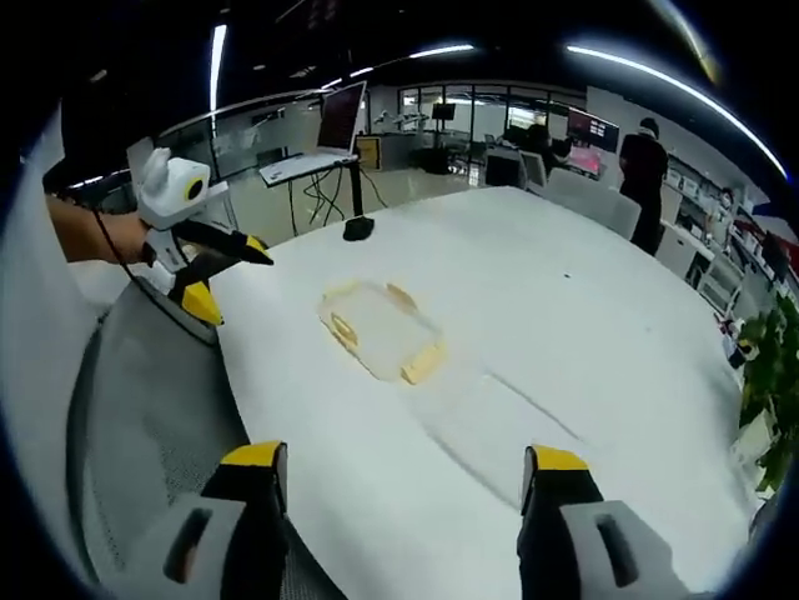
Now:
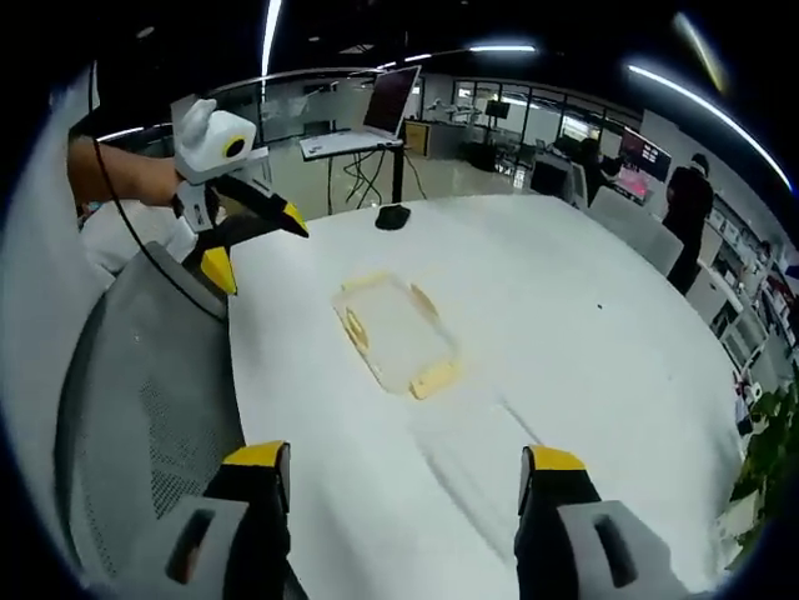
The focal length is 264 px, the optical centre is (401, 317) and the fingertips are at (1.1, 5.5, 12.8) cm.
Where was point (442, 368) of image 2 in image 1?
[429, 351]
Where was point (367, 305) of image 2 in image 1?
[350, 309]
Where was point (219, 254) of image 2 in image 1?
[199, 288]
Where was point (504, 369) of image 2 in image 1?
[487, 344]
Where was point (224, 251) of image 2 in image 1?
[203, 285]
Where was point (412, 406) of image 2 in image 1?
[407, 391]
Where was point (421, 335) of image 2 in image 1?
[404, 327]
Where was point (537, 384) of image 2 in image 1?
[521, 353]
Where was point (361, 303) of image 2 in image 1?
[344, 307]
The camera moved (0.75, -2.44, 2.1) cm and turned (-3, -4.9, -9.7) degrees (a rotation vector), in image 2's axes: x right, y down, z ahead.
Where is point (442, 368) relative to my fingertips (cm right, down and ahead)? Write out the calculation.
In image 1: (429, 351)
Lens distortion: small
Corrected for the turn = (429, 351) rotated by (3, 4.9, 9.7) degrees = (447, 344)
Parallax in y = 344 − 368 = -24 px
Pixels from centre = 344 − 317 = 27 px
Depth = (focal length × move down − pixels from centre × move ahead) ÷ parallax = (264 × (-2.44) − 27 × 2.1) ÷ (-24) = (-644.16 − 56.7) ÷ (-24) = -700.86 ÷ (-24) = 29.2 cm
Right of the camera ≈ 4.6 cm
Down from the camera ≈ 5.8 cm
Offset = (right, down, depth) − fingertips = (4.6, 5.8, 29.2) − (1.1, 5.5, 12.8) = (3.5, 0.3, 16.4) cm
Would the fingertips close on that exact spot? no
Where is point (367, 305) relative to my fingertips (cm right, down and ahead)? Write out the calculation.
In image 1: (350, 309)
Lens distortion: small
Corrected for the turn = (350, 309) rotated by (3, 4.9, 9.7) degrees = (376, 289)
Parallax in y = 289 − 305 = -16 px
Pixels from centre = 289 − 317 = -28 px
Depth = (focal length × move down − pixels from centre × move ahead) ÷ parallax = (264 × (-2.44) − (-28) × 2.1) ÷ (-16) = (-644.16 − (-58.8)) ÷ (-16) = -585.36 ÷ (-16) = 36.6 cm
Right of the camera = (x − centre x) × depth ÷ focal length = (367 − 401) × 36.6 ÷ 264 = -4.7 cm
Down from the camera = (y − centre y) × depth ÷ focal length = (305 − 317) × 36.6 ÷ 264 = -1.7 cm
Offset = (right, down, depth) − fingertips = (-4.7, -1.7, 36.6) − (1.1, 5.5, 12.8) = (-5.8, -7.2, 23.8) cm
Would the fingertips close on that exact spot? no
